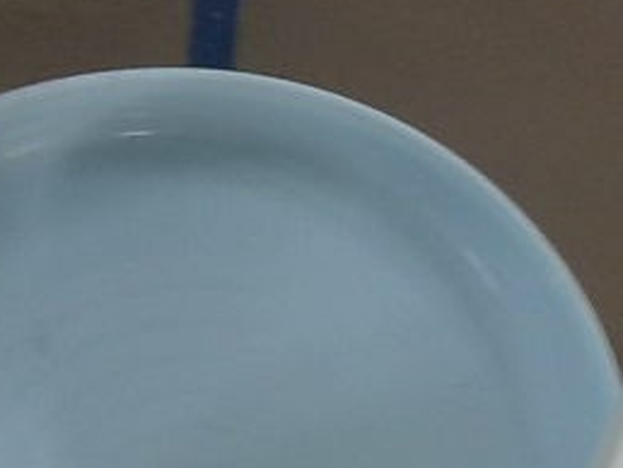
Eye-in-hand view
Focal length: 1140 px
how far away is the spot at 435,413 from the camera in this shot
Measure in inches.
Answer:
9.6in
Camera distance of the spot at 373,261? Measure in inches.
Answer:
9.4in
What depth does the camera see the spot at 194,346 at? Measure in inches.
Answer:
9.1in
